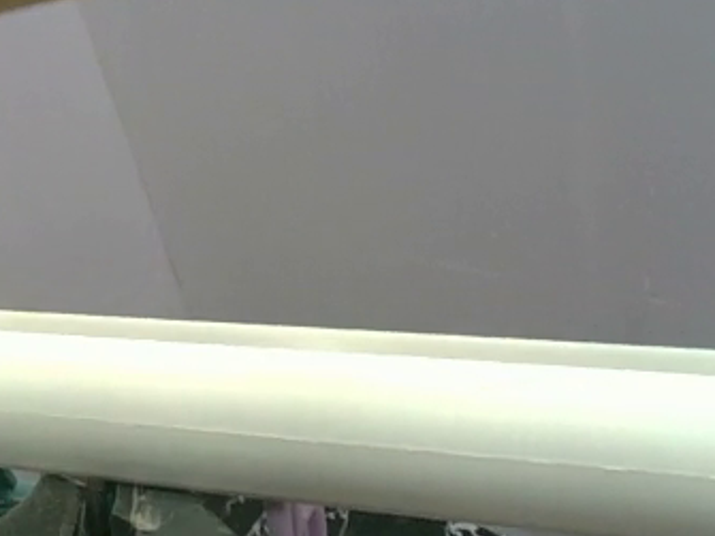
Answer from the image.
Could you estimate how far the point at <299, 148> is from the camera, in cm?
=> 66.1 centimeters
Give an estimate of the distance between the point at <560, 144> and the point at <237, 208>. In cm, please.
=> 27.7 centimeters
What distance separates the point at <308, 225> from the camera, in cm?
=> 69.6 centimeters
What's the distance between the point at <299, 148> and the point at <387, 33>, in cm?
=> 11.9 centimeters
